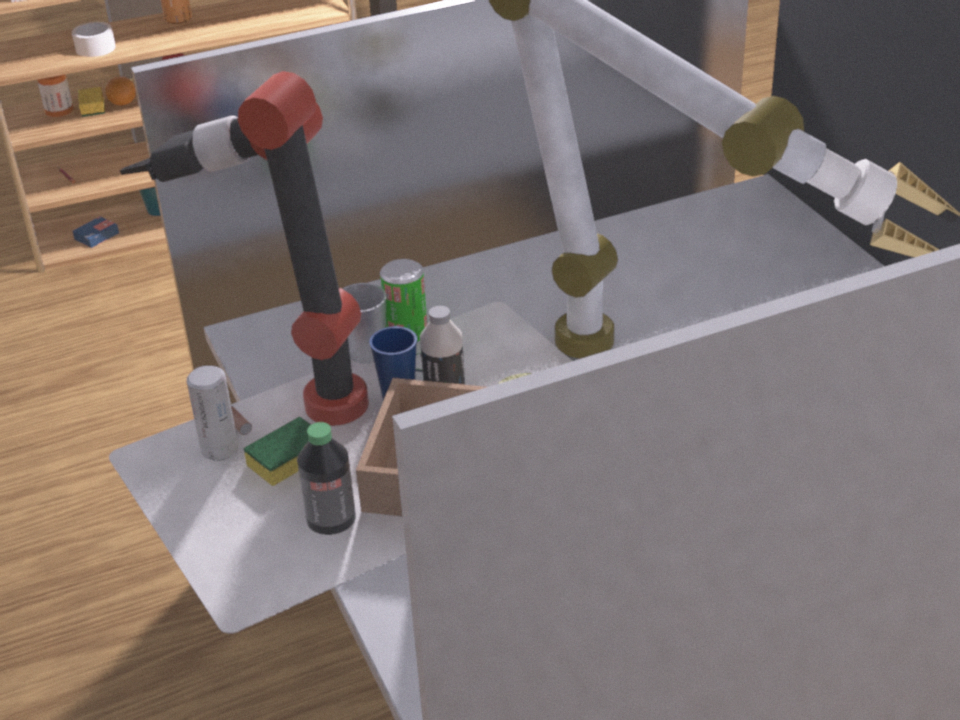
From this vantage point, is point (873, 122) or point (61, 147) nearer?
point (873, 122)

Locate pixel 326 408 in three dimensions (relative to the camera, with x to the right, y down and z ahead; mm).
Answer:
(-220, 70, 2048)

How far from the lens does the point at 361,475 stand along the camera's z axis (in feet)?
6.161

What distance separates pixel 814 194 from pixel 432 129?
2.206 feet

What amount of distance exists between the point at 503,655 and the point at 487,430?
296 mm

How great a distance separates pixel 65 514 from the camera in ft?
9.366

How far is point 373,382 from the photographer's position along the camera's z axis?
214.7cm

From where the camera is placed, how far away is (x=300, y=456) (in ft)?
6.039

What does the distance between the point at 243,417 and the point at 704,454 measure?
870 millimetres

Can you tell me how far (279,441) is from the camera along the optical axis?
78.43 inches

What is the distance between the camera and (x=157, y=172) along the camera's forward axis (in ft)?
6.290

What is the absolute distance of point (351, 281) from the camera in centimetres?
252.0

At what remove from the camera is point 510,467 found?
4.251 ft

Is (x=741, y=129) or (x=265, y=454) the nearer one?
(x=741, y=129)

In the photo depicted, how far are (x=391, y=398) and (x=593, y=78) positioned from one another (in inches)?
31.88

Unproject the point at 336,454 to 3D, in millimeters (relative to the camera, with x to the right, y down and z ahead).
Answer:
(-184, 121, 1830)

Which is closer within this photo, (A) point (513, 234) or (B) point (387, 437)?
(B) point (387, 437)
